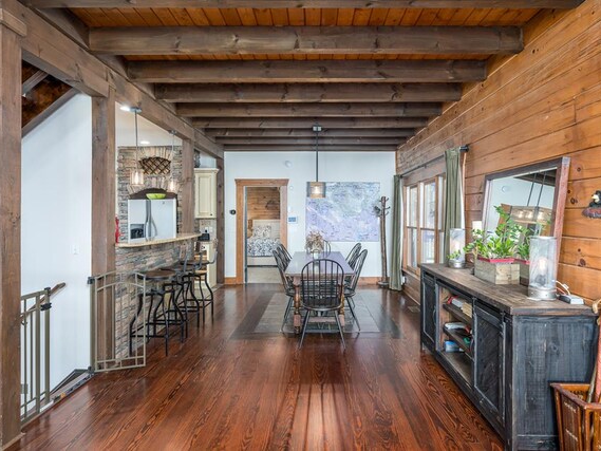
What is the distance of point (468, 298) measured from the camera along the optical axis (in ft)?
8.65

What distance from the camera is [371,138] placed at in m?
6.43

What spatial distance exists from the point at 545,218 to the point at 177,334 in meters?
3.87

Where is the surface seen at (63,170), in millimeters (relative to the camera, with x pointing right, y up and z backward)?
(-2163, 502, -3360)

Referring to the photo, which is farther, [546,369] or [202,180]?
[202,180]

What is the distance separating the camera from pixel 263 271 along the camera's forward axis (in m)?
8.80

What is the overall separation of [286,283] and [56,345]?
7.70 ft

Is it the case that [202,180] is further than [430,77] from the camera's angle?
Yes

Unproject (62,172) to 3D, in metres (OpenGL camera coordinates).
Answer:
(-2.17, 0.48, -3.36)

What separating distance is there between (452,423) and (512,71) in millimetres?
2791

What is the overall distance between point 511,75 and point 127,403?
13.2 feet

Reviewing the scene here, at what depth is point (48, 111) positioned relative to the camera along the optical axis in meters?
3.36

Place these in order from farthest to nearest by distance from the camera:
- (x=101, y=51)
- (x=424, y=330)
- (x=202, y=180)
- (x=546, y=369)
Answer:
1. (x=202, y=180)
2. (x=424, y=330)
3. (x=101, y=51)
4. (x=546, y=369)

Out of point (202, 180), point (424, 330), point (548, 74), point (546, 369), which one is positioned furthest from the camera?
point (202, 180)

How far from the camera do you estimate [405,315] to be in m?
4.93

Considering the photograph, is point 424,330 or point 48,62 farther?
point 424,330

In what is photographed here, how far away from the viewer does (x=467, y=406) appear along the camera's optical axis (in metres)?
2.59

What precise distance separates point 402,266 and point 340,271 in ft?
9.40

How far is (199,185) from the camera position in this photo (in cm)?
679

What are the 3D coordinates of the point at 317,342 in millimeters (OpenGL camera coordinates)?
(185, -1265, -3879)

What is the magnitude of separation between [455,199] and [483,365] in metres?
1.99

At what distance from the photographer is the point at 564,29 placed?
2.35m

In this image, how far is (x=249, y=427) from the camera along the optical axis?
237 cm
